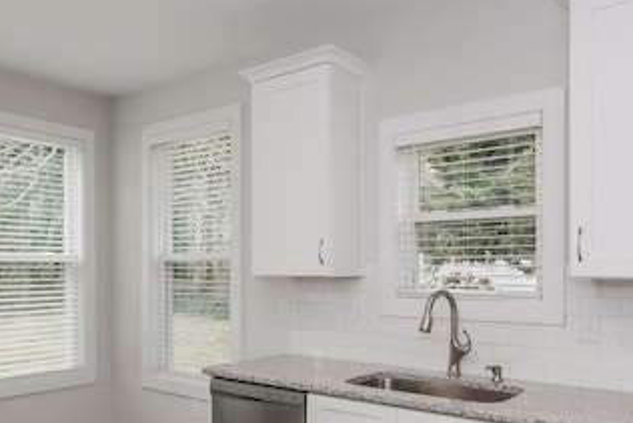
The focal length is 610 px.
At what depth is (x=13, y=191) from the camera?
14.2 feet

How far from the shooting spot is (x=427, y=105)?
10.2 feet

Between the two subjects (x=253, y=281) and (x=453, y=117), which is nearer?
(x=453, y=117)

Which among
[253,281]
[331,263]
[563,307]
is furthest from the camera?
[253,281]

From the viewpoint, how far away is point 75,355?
456 cm

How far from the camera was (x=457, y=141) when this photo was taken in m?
3.02

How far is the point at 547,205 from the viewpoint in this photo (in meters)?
2.66

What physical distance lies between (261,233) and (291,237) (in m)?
0.22

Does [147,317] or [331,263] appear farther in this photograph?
[147,317]

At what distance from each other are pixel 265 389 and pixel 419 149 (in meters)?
1.45

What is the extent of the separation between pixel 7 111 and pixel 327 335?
272cm

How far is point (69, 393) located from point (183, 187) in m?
1.77

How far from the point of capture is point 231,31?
3643 millimetres

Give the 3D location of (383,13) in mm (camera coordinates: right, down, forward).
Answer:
(358, -1023, 3355)

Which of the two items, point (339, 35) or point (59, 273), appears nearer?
point (339, 35)

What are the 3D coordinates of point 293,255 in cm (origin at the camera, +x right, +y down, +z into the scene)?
(-12, 24, 319)

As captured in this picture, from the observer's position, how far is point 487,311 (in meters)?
2.79

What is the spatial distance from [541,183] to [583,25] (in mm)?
678

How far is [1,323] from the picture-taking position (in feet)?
13.7

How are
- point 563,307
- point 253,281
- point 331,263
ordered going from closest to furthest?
point 563,307, point 331,263, point 253,281

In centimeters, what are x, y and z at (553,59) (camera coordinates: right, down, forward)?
(104, -65, 274)

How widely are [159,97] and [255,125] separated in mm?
1511

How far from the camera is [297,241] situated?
10.4ft
